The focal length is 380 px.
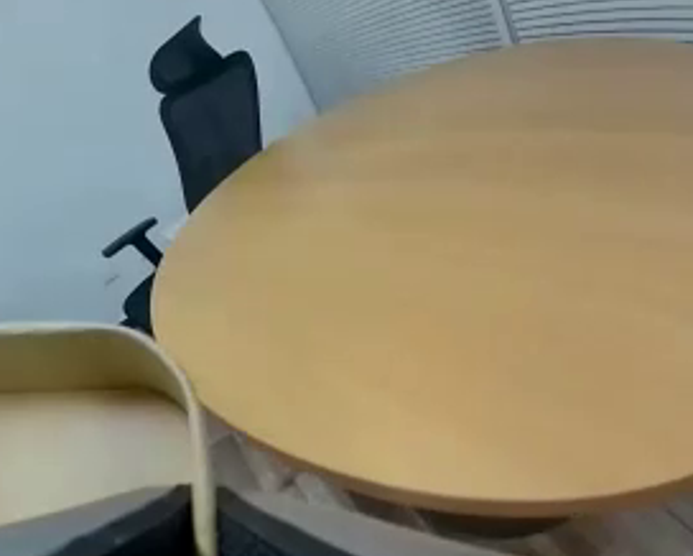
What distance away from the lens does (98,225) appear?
1.762 meters

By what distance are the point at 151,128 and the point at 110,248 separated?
34.12 inches

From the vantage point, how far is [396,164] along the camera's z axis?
0.610 metres

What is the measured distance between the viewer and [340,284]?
41.8 centimetres

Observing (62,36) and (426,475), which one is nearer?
(426,475)

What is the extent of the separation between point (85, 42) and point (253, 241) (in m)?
1.808

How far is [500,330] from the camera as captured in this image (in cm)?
30.9

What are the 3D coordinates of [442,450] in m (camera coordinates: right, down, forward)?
(0.065, 0.106, 0.244)

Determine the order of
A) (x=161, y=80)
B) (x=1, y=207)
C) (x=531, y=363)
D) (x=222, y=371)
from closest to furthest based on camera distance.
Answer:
1. (x=531, y=363)
2. (x=222, y=371)
3. (x=161, y=80)
4. (x=1, y=207)

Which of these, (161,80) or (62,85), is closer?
(161,80)

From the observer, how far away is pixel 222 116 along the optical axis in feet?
4.002

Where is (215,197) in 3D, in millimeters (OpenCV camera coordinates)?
(-277, -181, 810)

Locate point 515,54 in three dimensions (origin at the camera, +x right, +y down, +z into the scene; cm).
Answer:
(42.7, -50.9, 89.1)

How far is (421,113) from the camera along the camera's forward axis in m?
0.762

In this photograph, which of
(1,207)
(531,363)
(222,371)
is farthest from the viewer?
(1,207)

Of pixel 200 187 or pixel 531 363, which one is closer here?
pixel 531 363

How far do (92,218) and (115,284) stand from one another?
41.4 centimetres

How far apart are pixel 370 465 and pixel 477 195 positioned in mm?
336

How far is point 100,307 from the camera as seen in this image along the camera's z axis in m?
1.897

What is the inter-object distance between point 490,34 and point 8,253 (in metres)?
2.289

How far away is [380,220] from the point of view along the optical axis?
1.622 feet

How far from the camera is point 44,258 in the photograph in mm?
1626

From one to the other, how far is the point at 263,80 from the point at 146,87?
614mm
